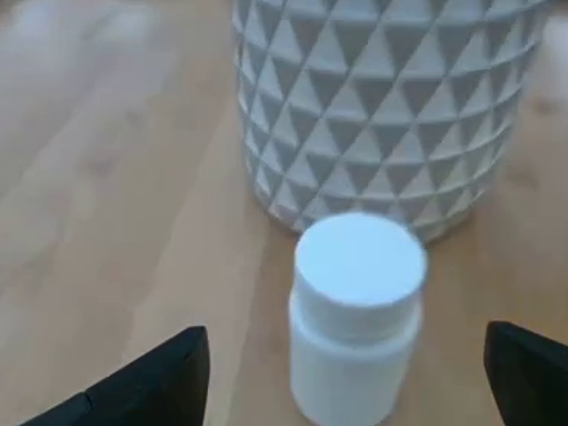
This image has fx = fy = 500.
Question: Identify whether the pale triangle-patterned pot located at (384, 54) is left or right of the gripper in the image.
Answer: Right!

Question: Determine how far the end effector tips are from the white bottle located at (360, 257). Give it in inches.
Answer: Estimated at 1.3in.

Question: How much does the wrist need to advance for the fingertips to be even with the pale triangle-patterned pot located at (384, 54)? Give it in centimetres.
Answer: The pale triangle-patterned pot located at (384, 54) is 8.1cm ahead.

